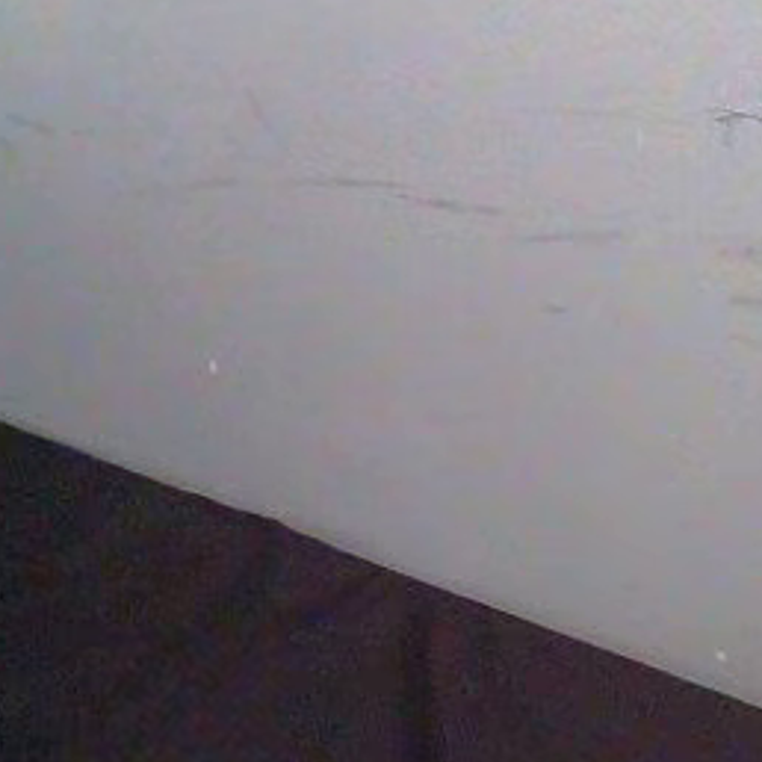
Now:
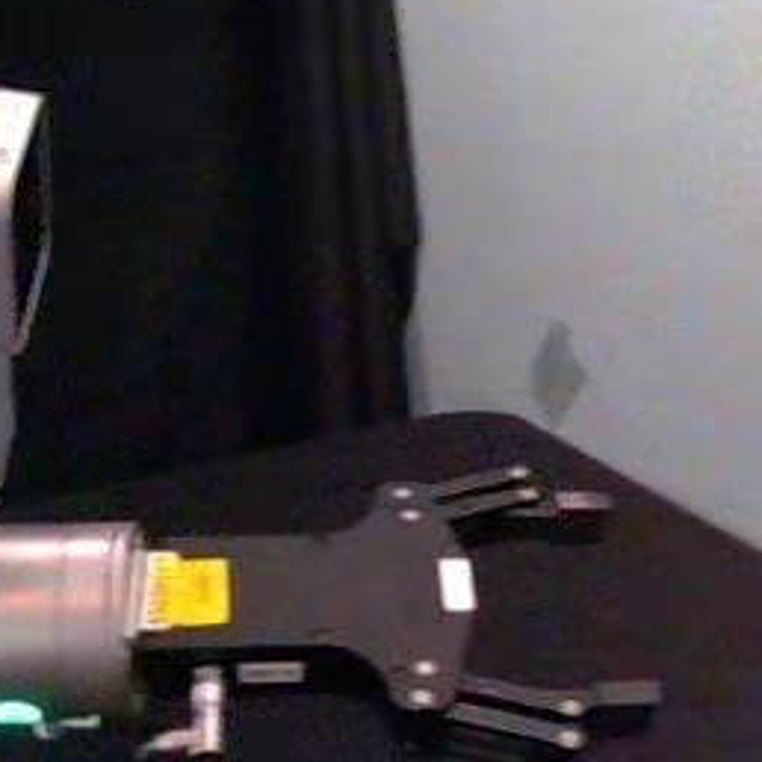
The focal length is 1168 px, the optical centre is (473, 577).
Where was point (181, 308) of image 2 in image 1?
out of view
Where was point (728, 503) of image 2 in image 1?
[51, 415]
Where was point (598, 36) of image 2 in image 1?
out of view
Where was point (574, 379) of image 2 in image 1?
out of view
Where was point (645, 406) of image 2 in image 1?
out of view
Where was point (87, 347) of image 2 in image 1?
out of view
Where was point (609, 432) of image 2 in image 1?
out of view
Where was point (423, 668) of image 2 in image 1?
out of view
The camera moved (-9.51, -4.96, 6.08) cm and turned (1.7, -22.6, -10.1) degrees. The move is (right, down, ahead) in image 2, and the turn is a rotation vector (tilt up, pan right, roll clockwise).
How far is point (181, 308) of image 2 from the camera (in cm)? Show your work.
Same point in image 1: out of view, so can't triangulate
Depth ≈ 89.6 cm
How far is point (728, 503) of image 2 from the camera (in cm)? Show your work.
Same point in image 1: (51, 415)
Lens distortion: small
Corrected for the turn = (51, 415) rotated by (-1.7, 22.6, 10.1) degrees = (557, 430)
Shift in x = 557 − 728 = -171 px
Pixels from centre = 557 − 473 = 84 px
Depth = (focal length × move right − pixels from centre × move ahead) / shift = (1168 × (-9.51) − 84 × 6.08) / (-171) = (-11107.68 − 510.72) / (-171) = -11618.4 / (-171) = 67.9 cm
